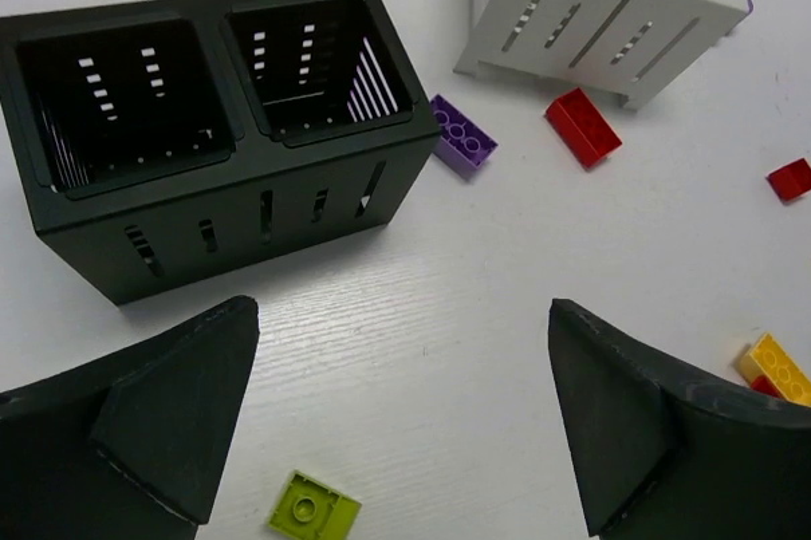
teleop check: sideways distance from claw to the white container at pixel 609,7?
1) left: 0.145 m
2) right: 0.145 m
2
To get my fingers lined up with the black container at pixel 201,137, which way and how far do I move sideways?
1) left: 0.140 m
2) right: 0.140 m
1
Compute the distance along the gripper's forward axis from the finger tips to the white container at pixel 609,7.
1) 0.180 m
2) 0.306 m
2
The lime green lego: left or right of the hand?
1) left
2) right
1
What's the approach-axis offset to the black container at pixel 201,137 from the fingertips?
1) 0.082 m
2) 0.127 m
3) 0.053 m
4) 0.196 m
4
